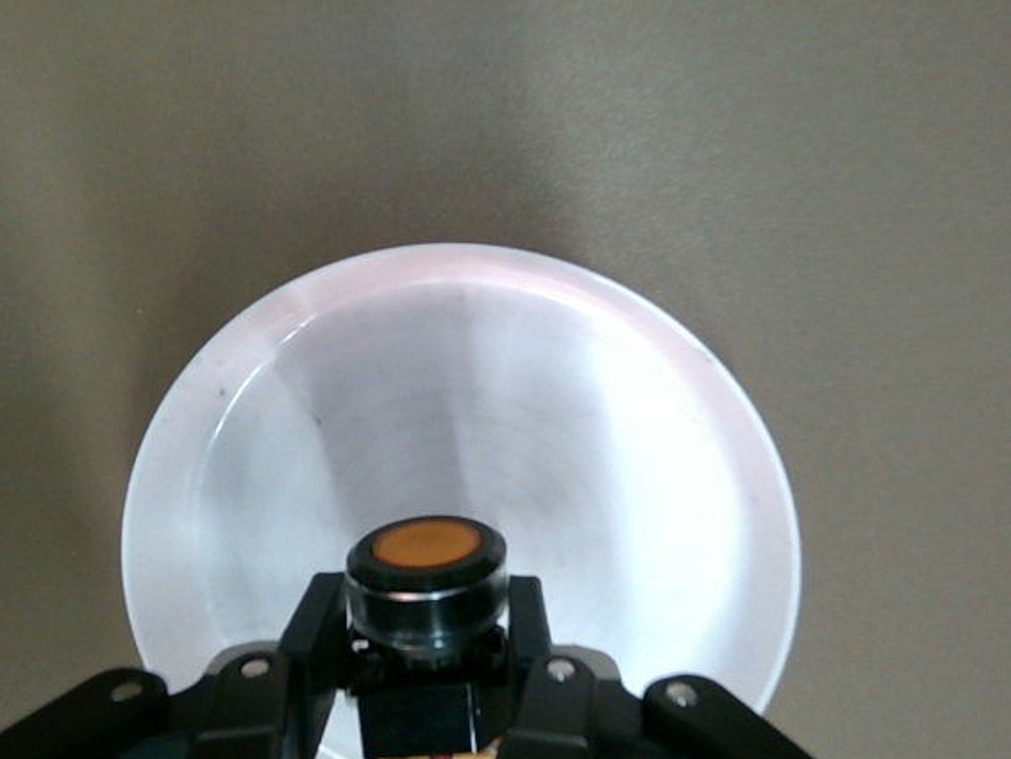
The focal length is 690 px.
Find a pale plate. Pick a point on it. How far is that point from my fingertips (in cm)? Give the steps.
Where the fingertips would meet: pixel (430, 619), depth ≈ 16.4 cm
Pale plate: pixel (501, 386), depth ≈ 18.8 cm
Ahead = object depth - fingertip depth = 18.8 - 16.4 = 2.4 cm
Right of the fingertips ≈ 1.8 cm
Down from the fingertips ≈ -5.5 cm
Straight-line distance = √(ahead² + right² + down²) = √(2.4² + 1.8² + (-5.5)²) = 6.3 cm
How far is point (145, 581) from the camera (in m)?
0.196
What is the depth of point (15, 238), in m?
0.194
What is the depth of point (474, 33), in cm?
18.0
